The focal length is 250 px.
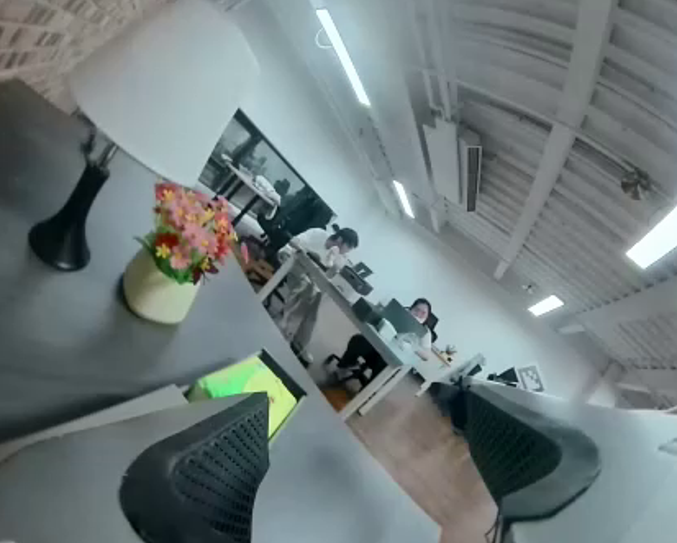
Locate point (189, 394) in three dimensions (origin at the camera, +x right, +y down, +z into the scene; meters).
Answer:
(-0.164, 0.134, 0.237)

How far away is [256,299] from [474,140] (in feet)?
8.390

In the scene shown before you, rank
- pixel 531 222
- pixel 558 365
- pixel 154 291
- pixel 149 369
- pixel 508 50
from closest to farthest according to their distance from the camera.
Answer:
pixel 149 369 < pixel 154 291 < pixel 508 50 < pixel 531 222 < pixel 558 365

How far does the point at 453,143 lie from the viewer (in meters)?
2.265

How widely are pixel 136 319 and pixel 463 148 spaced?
9.262 feet

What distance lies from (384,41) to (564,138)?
1.992m

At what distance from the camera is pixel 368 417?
2.130 m

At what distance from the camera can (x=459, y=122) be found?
230.7 centimetres

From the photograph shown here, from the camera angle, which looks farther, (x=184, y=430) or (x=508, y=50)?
(x=508, y=50)

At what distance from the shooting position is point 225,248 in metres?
0.351

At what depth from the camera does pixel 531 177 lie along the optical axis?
82.65 inches

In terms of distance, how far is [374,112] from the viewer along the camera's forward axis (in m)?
3.210

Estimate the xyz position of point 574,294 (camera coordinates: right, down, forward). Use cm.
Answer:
(343.1, 37.4, 271.6)

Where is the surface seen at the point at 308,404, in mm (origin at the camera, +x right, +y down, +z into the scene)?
(-63, 271, 474)

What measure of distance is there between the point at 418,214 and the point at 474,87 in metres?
3.303

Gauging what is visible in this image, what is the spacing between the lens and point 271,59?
265.1 centimetres

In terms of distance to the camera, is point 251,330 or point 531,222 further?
point 531,222

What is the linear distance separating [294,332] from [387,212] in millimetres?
3825

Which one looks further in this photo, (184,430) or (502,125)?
(502,125)

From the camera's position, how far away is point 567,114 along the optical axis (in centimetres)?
108.1

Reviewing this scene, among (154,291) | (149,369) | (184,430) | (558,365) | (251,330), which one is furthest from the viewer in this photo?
(558,365)

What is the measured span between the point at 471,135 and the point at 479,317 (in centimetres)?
319.7

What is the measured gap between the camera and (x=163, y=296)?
313mm
